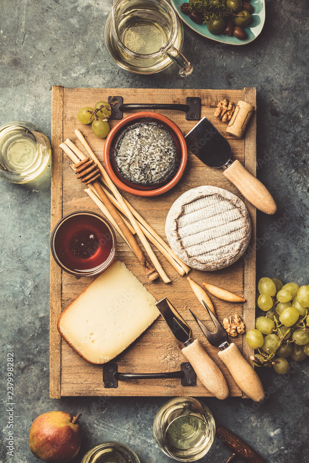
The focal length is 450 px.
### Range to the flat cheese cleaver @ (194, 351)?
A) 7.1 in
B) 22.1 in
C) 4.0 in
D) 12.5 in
B

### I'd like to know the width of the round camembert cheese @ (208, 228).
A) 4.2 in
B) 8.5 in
A

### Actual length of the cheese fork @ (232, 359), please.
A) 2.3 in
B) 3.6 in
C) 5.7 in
C

